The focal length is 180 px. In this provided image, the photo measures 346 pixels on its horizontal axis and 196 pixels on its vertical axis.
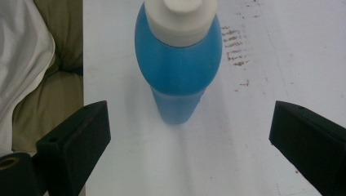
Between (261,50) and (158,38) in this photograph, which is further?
(261,50)

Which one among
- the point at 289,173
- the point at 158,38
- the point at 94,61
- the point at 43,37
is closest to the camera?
the point at 158,38

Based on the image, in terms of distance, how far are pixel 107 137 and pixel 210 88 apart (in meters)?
0.201

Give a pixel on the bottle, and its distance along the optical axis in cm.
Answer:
(180, 61), 9.1 cm

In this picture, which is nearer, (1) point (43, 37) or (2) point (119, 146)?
(2) point (119, 146)

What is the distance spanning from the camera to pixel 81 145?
6.7 centimetres

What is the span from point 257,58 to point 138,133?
0.215m

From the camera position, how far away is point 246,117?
0.256 metres

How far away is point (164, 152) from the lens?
0.795ft

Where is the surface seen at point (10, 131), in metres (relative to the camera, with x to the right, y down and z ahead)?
(-0.303, 0.063, 0.330)

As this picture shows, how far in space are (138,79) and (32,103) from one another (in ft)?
0.791

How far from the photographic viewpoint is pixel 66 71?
456mm

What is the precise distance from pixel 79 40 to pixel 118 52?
213 millimetres

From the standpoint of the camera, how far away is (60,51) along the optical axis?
0.414m

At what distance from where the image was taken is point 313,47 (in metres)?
0.284

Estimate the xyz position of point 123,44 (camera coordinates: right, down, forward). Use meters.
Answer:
(-0.078, -0.084, 0.282)

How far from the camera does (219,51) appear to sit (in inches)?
3.93

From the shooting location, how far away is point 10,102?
0.331 meters
